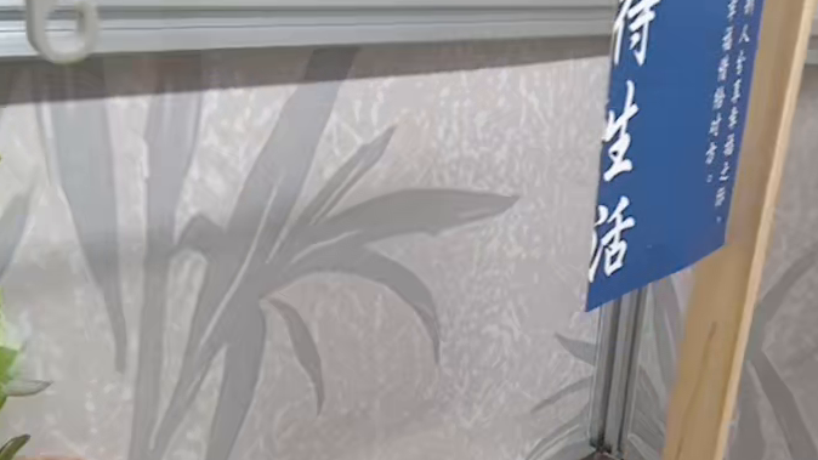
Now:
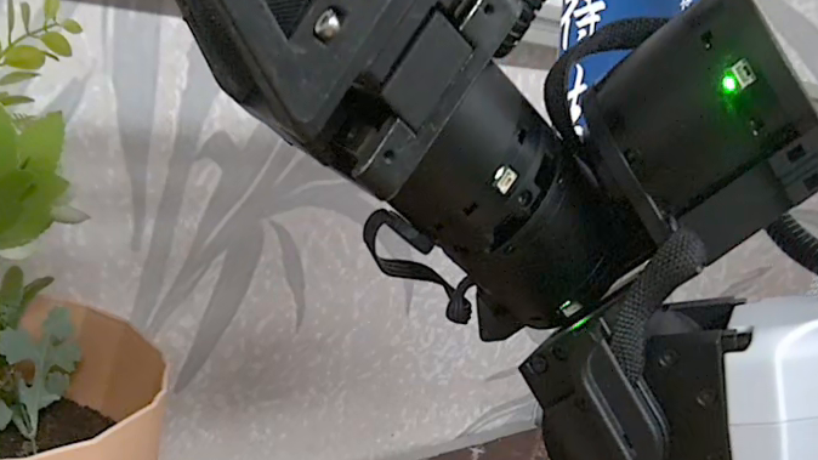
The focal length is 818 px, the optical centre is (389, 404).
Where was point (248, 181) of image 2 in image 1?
[238, 261]
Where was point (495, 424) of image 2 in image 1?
[549, 454]
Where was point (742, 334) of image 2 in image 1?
moved
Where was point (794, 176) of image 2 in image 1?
moved
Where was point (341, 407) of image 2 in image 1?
out of view
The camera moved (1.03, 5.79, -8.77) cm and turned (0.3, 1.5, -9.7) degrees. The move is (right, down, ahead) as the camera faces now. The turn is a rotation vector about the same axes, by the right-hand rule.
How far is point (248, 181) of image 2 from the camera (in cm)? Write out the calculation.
Same point in image 1: (238, 261)
Lens distortion: small, but non-square pixels can throw off triangulation
Estimated depth ~ 61.8 cm
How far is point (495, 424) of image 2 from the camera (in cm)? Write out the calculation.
Same point in image 1: (549, 454)
Lens distortion: small
Without the rotation = (549, 454) rotated by (-0.3, -1.5, 9.7) degrees = (516, 482)
Shift in y = 482 - 424 = 58 px
Pixels from centre = 482 - 404 = 78 px
Depth = (focal length * move down - pixels from centre * move ahead) / shift = (818 * 5.79 - 78 * (-8.77)) / 58 = (4736.22 - (-684.06)) / 58 = 5420.28 / 58 = 93.5 cm
